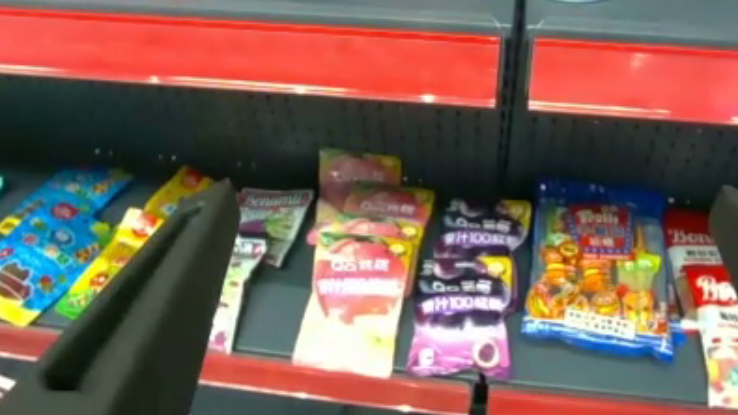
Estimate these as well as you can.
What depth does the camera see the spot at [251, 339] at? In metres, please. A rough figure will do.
Around 0.69m
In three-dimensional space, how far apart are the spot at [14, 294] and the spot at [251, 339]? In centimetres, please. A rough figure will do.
Around 30cm
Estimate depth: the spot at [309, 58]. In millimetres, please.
Around 366mm
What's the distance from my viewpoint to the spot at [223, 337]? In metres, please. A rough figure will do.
Around 0.68m
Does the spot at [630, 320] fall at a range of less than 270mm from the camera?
No
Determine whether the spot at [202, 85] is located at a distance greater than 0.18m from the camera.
Yes
